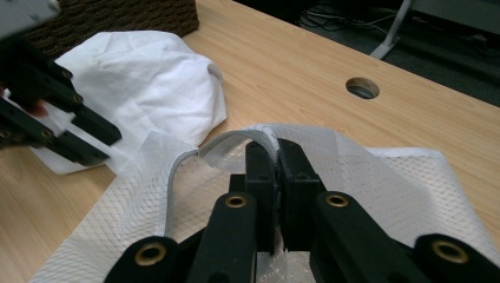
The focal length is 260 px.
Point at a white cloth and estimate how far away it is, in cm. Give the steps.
Position in the image: (146, 83)
Edge pixels: (68, 52), (200, 141)
Size in the image = sqrt((200 - 68)^2 + (141 - 52)^2) = 159 px
Real size: about 17.6 cm
Distance from the camera = focal length * real size / size in the image = 260 * 17.6 / 159 = 28.8 cm
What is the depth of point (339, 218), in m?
0.062
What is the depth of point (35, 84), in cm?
19.8
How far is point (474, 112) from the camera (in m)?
0.358
